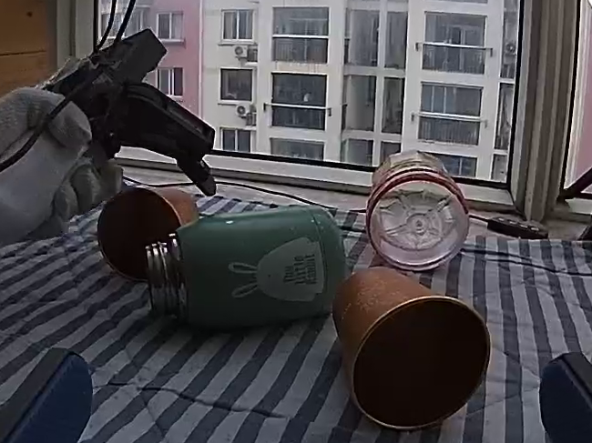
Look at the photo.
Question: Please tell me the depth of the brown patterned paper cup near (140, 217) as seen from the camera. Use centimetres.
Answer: 42.8 cm

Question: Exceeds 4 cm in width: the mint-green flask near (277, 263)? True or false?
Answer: true

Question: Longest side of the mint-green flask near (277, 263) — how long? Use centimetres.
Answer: 12.7 cm

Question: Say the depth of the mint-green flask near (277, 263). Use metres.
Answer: 0.349 m

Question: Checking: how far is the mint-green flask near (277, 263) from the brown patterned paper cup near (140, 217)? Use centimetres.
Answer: 14.0 cm

